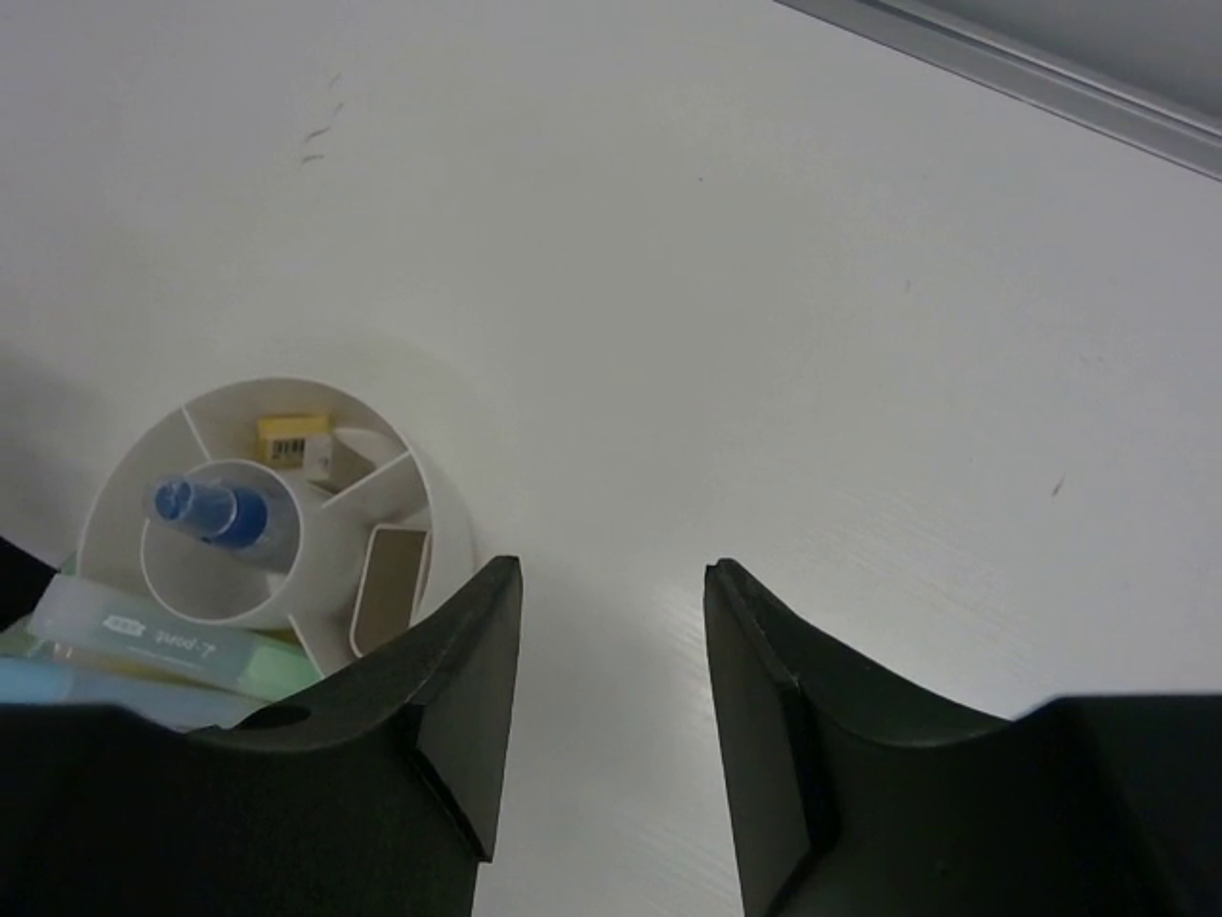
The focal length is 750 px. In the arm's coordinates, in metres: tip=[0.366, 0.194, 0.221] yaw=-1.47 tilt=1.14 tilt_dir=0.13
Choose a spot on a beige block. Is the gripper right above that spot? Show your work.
Beige block: at (390, 581)
Where the gripper would land: (641, 641)
Error right in the image: about -0.105 m
Error up in the image: about 0.022 m
Image right, in the arm's axes = (cos(yaw), sin(yaw)) = (cos(-1.47), sin(-1.47)) = (0.101, -0.995)
Image up, in the arm's axes = (-sin(yaw), cos(yaw)) = (0.995, 0.101)
Move = error right * image right + error up * image up = -0.105 * (0.101, -0.995) + 0.022 * (0.995, 0.101) = (0.011, 0.107) m
Target = tip + move = (0.366, 0.194) + (0.011, 0.107) = (0.377, 0.301) m
Length of the move = sqrt(0.011^2 + 0.107^2) = 0.108 m
Lined up (within 0.02 m)? 0.108 >= 0.02, so no
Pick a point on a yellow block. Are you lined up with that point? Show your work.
Yellow block: at (293, 440)
Where the gripper would land: (641, 641)
Error right in the image: about -0.161 m
Error up in the image: about 0.090 m
Image right, in the arm's axes = (cos(yaw), sin(yaw)) = (cos(-1.47), sin(-1.47)) = (0.101, -0.995)
Image up, in the arm's axes = (-sin(yaw), cos(yaw)) = (0.995, 0.101)
Move = error right * image right + error up * image up = -0.161 * (0.101, -0.995) + 0.090 * (0.995, 0.101) = (0.073, 0.169) m
Target = tip + move = (0.366, 0.194) + (0.073, 0.169) = (0.439, 0.363) m
Length of the move = sqrt(0.073^2 + 0.169^2) = 0.184 m
Lined up (within 0.02 m)? 0.184 >= 0.02, so no
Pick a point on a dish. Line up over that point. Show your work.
Dish: at (442, 499)
Where the gripper would land: (641, 641)
Error right in the image: about -0.082 m
Error up in the image: about 0.055 m
Image right, in the arm's axes = (cos(yaw), sin(yaw)) = (cos(-1.47), sin(-1.47)) = (0.101, -0.995)
Image up, in the arm's axes = (-sin(yaw), cos(yaw)) = (0.995, 0.101)
Move = error right * image right + error up * image up = -0.082 * (0.101, -0.995) + 0.055 * (0.995, 0.101) = (0.046, 0.087) m
Target = tip + move = (0.366, 0.194) + (0.046, 0.087) = (0.412, 0.281) m
Length of the move = sqrt(0.046^2 + 0.087^2) = 0.098 m
Lined up already (within 0.02 m)? 0.098 >= 0.02, so no
